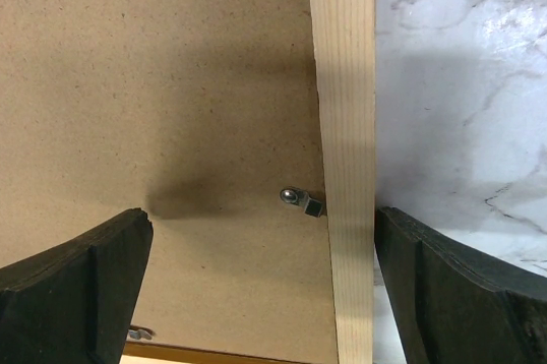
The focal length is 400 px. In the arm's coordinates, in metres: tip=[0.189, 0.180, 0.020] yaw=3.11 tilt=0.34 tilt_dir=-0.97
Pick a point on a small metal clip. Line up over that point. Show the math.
Small metal clip: at (292, 195)
Going straight down, the gripper lands at: (264, 210)
Offset right in the image ≈ 0.011 m
Offset up in the image ≈ 0.010 m
Image right, in the arm's axes = (cos(yaw), sin(yaw)) = (cos(3.11), sin(3.11)) = (-1.000, 0.032)
Image up, in the arm's axes = (-sin(yaw), cos(yaw)) = (-0.032, -1.000)
Move = offset right · image right + offset up · image up = 0.011 · (-1.000, 0.032) + 0.010 · (-0.032, -1.000) = (-0.011, -0.010) m
Goal = tip + move = (0.189, 0.180) + (-0.011, -0.010) = (0.178, 0.170) m
Distance to move = √((-0.011)² + (-0.010)²) = 0.015 m
Lined up already (within 0.02 m)? 0.015 < 0.02, so yes
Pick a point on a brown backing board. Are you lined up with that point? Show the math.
Brown backing board: at (131, 58)
Going straight down, the gripper lands at: (264, 210)
Offset right in the image ≈ -0.042 m
Offset up in the image ≈ 0.058 m
Image right, in the arm's axes = (cos(yaw), sin(yaw)) = (cos(3.11), sin(3.11)) = (-1.000, 0.032)
Image up, in the arm's axes = (-sin(yaw), cos(yaw)) = (-0.032, -1.000)
Move = offset right · image right + offset up · image up = -0.042 · (-1.000, 0.032) + 0.058 · (-0.032, -1.000) = (0.040, -0.059) m
Goal = tip + move = (0.189, 0.180) + (0.040, -0.059) = (0.229, 0.121) m
Distance to move = √(0.040² + (-0.059)²) = 0.071 m
Lined up (within 0.02 m)? 0.071 ≥ 0.02, so no
